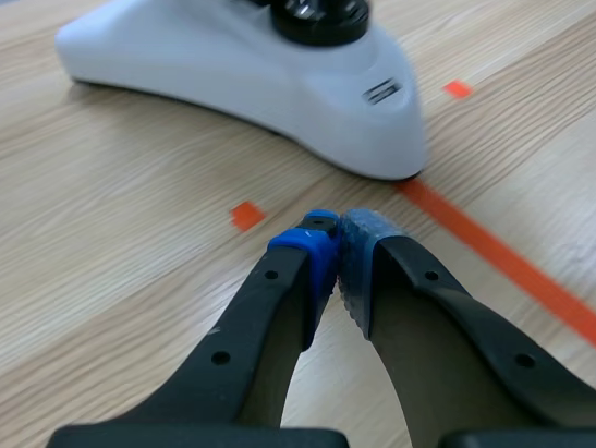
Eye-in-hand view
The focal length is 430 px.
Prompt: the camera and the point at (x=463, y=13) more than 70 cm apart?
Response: no

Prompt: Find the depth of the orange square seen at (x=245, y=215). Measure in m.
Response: Looks like 0.276 m.

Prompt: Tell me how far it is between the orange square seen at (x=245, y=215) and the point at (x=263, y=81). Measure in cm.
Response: I get 8.7 cm.

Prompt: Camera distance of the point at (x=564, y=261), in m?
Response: About 0.254 m from the camera.

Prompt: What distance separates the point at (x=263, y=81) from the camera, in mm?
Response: Its depth is about 277 mm.

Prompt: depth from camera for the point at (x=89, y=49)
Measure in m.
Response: 0.321 m, roughly.

